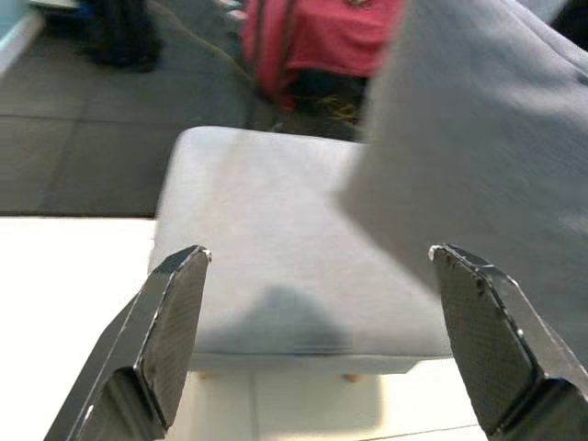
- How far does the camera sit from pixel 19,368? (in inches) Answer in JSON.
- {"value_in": 29.7}
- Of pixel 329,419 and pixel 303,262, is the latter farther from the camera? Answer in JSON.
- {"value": false}
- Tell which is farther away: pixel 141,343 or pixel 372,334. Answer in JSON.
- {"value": "pixel 372,334"}
